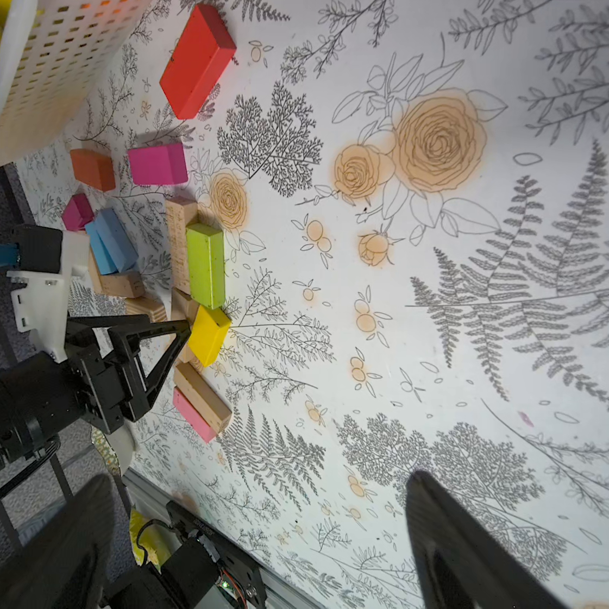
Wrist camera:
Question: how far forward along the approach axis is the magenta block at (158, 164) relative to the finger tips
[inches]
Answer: Along where the gripper points, the separation between its tips and the magenta block at (158, 164) is 9.3 inches.

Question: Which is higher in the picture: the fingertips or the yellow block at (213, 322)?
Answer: The yellow block at (213, 322) is higher in the picture.

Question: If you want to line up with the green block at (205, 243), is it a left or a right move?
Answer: Horizontally, the green block at (205, 243) is offset from the gripper to the left.

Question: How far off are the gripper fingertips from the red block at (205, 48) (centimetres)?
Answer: The red block at (205, 48) lies roughly 22.5 centimetres from the fingertips.

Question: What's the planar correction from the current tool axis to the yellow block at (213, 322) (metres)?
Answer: In the gripper frame, pointing the fingers straight at the yellow block at (213, 322) calls for a shift of 0.038 metres left and 0.077 metres down.

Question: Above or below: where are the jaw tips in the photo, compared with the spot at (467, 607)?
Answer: The jaw tips appear above the spot at (467, 607) in the photo.

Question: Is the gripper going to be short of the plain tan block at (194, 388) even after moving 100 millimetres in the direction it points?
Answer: Yes

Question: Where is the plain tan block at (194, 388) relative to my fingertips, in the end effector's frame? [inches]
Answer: The TCP reaches the plain tan block at (194, 388) after a tool-frame translation of 2.6 inches left, 6.5 inches down and 8.9 inches forward.

